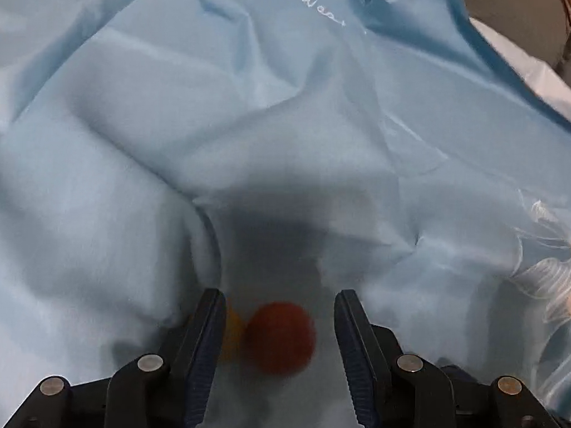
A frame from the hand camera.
less depth (the blue cloth vs the red tomato): red tomato
the red tomato measured width (inches): 1.2
